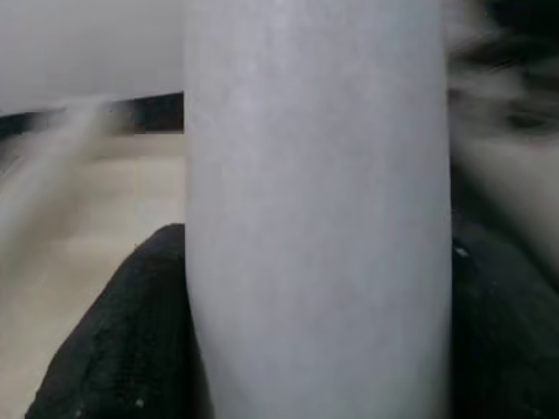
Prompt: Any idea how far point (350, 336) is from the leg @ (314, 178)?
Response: 1.7 centimeters.

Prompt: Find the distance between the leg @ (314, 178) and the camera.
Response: 6.0 centimeters.

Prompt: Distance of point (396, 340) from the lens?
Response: 6.2 centimeters.

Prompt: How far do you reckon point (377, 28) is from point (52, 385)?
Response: 5.3 centimeters.

